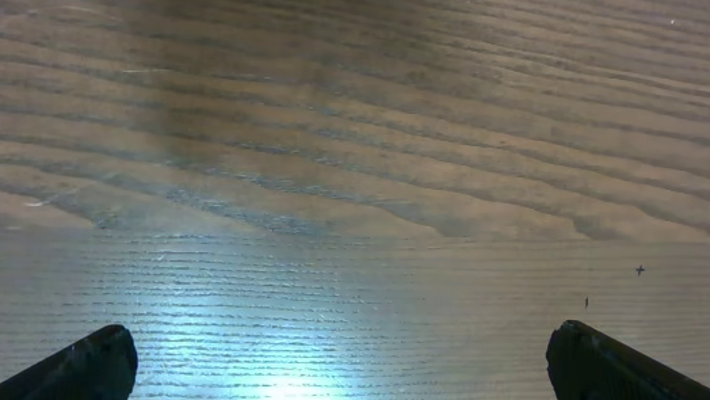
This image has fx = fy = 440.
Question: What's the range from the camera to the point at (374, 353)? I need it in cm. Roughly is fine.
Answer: approx. 23 cm

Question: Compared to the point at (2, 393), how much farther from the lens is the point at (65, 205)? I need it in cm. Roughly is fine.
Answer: approx. 13 cm

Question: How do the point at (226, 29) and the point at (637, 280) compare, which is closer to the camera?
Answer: the point at (226, 29)

